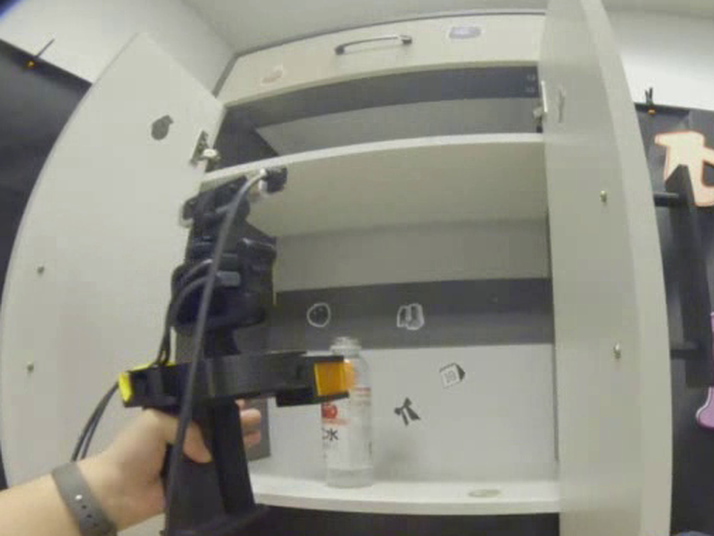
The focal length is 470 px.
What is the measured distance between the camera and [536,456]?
62.7 cm

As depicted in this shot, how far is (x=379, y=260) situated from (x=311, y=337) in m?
0.20

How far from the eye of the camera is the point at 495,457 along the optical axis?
651mm

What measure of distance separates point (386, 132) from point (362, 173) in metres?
0.20

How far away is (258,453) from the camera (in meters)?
0.74

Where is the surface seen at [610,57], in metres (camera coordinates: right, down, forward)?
(0.140, -0.166, 0.232)

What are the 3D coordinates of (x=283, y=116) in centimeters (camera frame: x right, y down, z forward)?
(-13.8, -28.5, 71.5)

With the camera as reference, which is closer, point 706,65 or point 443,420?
point 443,420

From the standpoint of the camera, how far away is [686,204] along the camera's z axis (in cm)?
20.5

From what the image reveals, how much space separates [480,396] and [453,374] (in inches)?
2.46

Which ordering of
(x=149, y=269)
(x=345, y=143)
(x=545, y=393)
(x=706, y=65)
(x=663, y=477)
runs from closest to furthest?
(x=663, y=477) < (x=149, y=269) < (x=545, y=393) < (x=345, y=143) < (x=706, y=65)

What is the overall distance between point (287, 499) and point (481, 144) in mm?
528

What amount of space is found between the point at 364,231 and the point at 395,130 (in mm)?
214

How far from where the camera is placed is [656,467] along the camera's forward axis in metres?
0.15

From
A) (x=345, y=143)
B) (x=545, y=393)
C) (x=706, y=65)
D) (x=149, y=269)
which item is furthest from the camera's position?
(x=706, y=65)

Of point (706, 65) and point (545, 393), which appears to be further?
point (706, 65)

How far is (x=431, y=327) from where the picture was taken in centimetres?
75.2

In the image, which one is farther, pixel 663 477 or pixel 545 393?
pixel 545 393

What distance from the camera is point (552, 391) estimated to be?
0.65m

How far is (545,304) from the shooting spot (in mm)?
694

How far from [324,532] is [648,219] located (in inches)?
30.85

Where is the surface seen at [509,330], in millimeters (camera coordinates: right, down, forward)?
(250, 114, 704)

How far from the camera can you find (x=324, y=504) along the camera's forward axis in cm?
45.8
